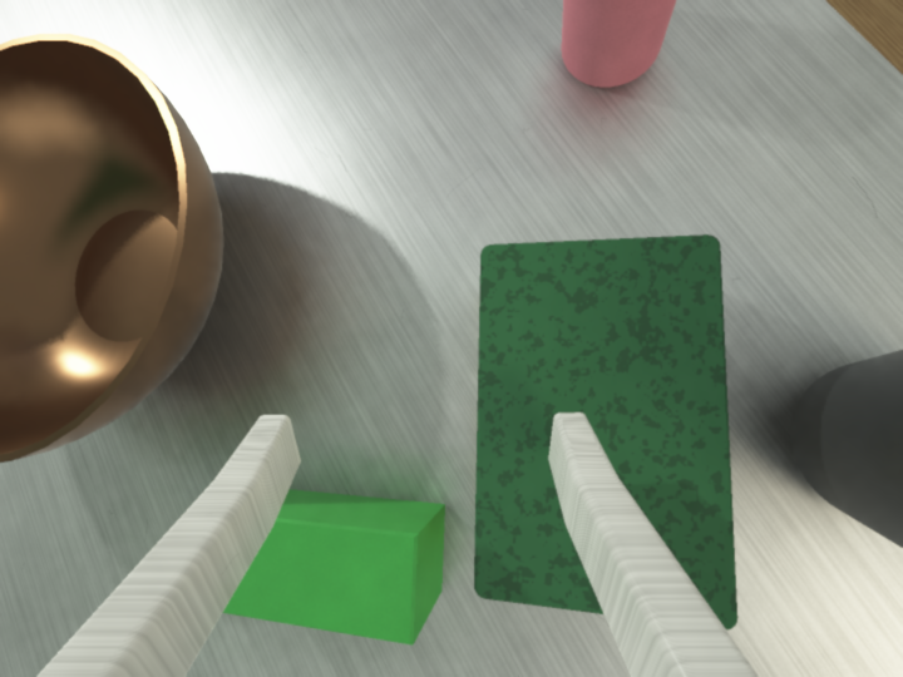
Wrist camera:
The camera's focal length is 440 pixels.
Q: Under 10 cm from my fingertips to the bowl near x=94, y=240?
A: Nope.
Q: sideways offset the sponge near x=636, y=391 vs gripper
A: Right 6.3 cm.
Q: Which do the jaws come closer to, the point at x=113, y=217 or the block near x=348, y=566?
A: The block near x=348, y=566.
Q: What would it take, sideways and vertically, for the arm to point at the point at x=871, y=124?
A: Right 16.3 cm, up 7.3 cm.
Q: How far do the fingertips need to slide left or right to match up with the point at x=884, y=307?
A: Right 16.0 cm.
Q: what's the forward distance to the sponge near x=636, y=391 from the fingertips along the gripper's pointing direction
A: 1.4 cm.
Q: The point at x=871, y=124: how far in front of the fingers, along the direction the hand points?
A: 8.9 cm.
